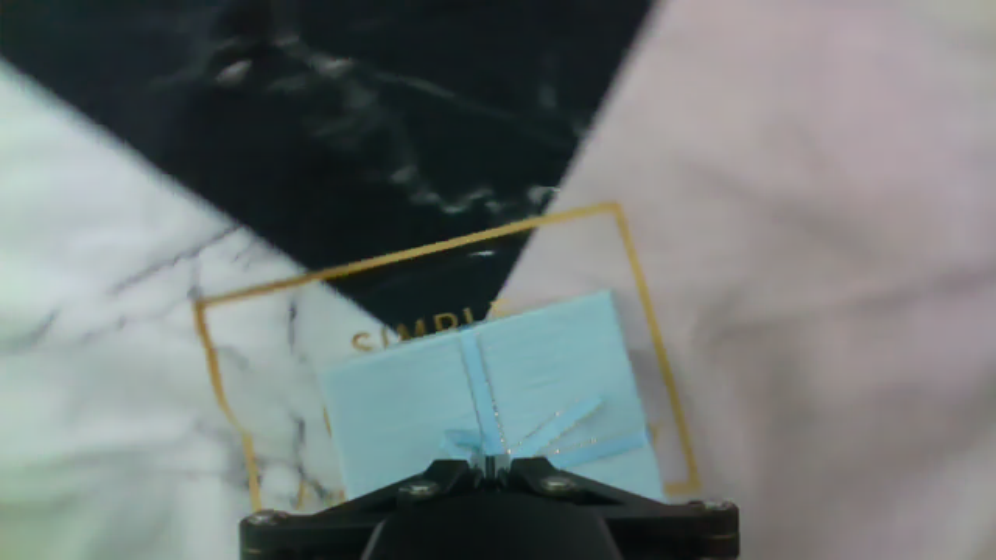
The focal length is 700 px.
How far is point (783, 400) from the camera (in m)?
0.422
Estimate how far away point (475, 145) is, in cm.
41.8
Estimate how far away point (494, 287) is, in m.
0.418
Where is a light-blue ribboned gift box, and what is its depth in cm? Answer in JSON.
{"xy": [514, 386], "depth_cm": 34.8}
